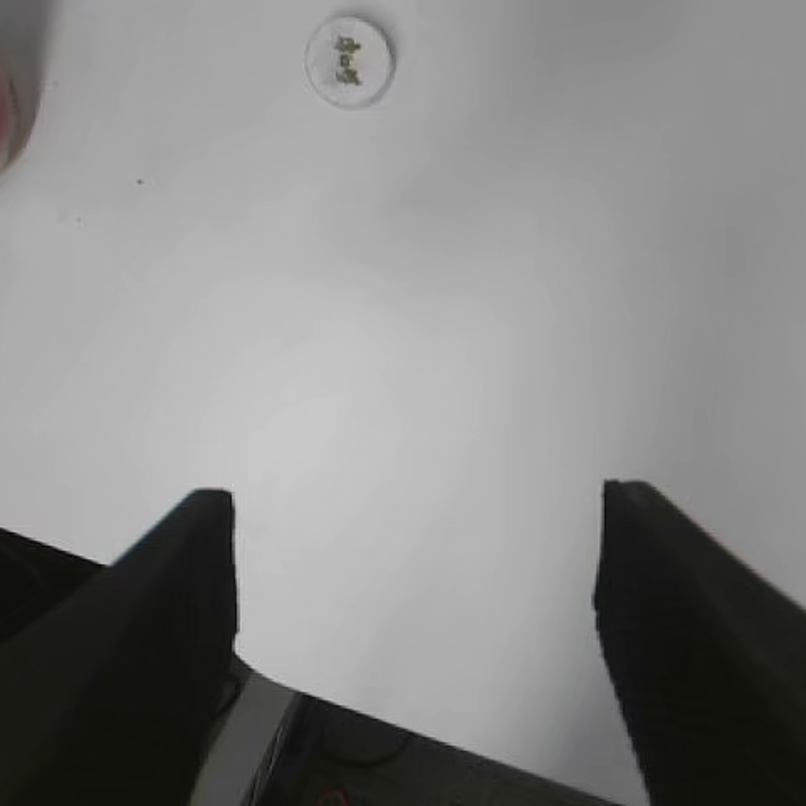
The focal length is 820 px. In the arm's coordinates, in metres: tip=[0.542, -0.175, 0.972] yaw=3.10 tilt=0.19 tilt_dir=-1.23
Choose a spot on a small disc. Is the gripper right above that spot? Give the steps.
Small disc: pixel (350, 61)
Spot straight below the gripper: (445, 312)
Error right in the picture ~ -0.033 m
Error up in the picture ~ 0.087 m
Picture right, in the arm's axes = (cos(yaw), sin(yaw)) = (cos(3.10), sin(3.10)) = (-0.999, 0.042)
Picture up, in the arm's axes = (-sin(yaw), cos(yaw)) = (-0.042, -0.999)
Move = error right * picture right + error up * picture up = -0.033 * (-0.999, 0.042) + 0.087 * (-0.042, -0.999) = (0.029, -0.088) m
Target = tip + move = (0.542, -0.175) + (0.029, -0.088) = (0.571, -0.263) m
Distance to move = sqrt(0.029**2 + (-0.088)**2) = 0.093 m
Lined up (within 0.02 m)? 0.093 >= 0.02, so no
